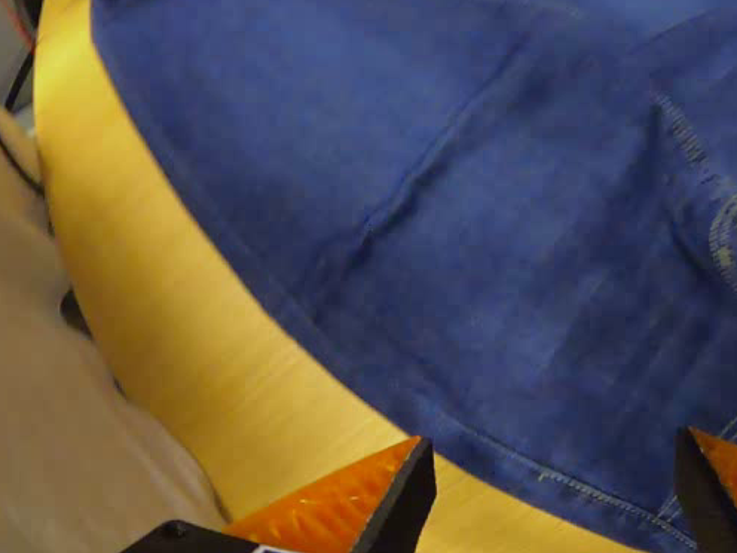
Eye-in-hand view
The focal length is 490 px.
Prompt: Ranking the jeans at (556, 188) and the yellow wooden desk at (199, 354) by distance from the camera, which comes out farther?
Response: the yellow wooden desk

